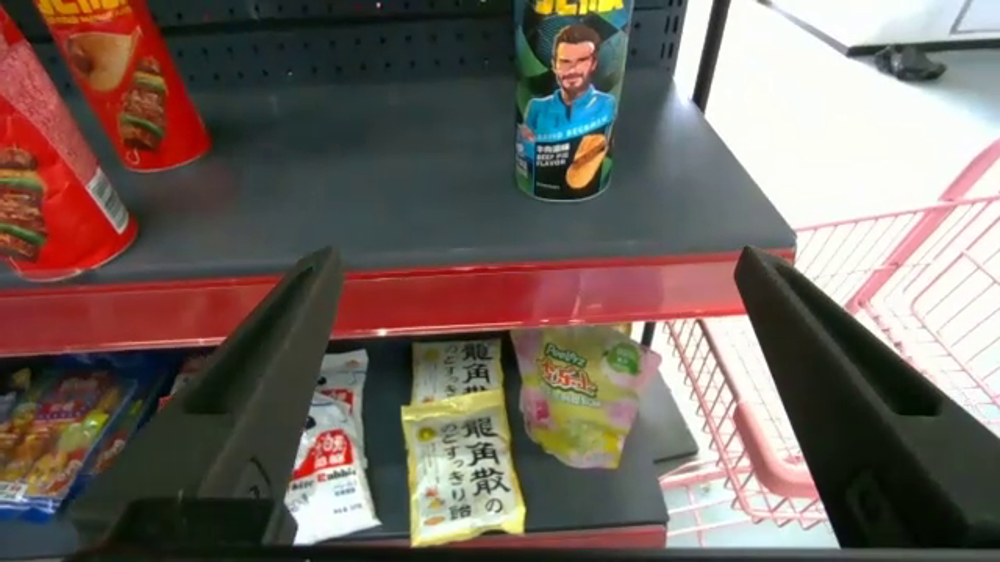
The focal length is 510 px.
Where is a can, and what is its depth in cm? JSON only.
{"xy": [571, 32], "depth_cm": 26.8}
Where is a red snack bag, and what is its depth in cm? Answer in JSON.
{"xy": [67, 225], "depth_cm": 28.4}
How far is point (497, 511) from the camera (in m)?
0.577
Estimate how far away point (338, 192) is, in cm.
36.3
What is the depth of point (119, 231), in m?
0.311
